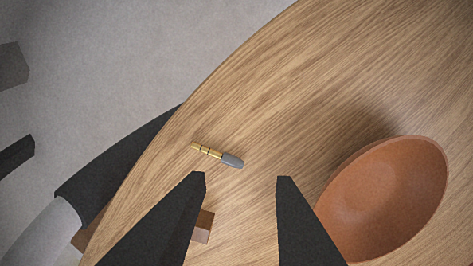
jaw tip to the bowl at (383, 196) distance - 17 cm
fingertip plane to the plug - 4 cm
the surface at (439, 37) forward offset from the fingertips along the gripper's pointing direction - 5 cm
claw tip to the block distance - 10 cm
